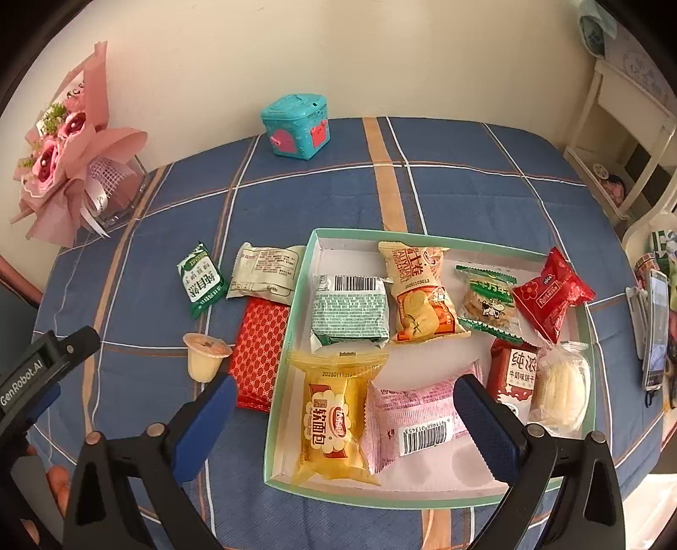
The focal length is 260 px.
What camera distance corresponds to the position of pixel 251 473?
17.6cm

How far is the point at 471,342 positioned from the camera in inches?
7.94

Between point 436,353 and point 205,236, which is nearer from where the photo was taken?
point 436,353

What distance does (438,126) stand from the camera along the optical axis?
35.9cm

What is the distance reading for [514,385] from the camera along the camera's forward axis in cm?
16.4

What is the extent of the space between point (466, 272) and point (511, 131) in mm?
397

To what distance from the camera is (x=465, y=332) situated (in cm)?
18.4

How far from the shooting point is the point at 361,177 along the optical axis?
0.995ft

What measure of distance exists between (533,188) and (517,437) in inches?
15.11

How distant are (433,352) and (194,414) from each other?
182mm

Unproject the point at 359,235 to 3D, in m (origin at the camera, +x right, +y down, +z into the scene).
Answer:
(0.016, -0.058, 0.238)

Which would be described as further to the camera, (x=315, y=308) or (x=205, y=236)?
(x=205, y=236)

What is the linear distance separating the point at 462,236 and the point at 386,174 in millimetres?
126

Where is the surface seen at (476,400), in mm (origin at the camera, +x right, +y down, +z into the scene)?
(50, 38, 82)

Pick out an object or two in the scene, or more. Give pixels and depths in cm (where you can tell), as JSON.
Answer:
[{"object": "yellow bread packet", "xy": [330, 423], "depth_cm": 14.8}, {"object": "teal toy box", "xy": [296, 127], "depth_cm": 28.3}, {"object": "jelly cup", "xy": [205, 356], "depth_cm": 19.4}, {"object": "beige packet", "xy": [265, 273], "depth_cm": 23.5}, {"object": "phone", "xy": [656, 330]}, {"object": "pink packet", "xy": [415, 419], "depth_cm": 14.6}]

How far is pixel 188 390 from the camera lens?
21.2 cm

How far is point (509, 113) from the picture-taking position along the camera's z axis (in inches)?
13.29

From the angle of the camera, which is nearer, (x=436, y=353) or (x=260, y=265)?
(x=436, y=353)
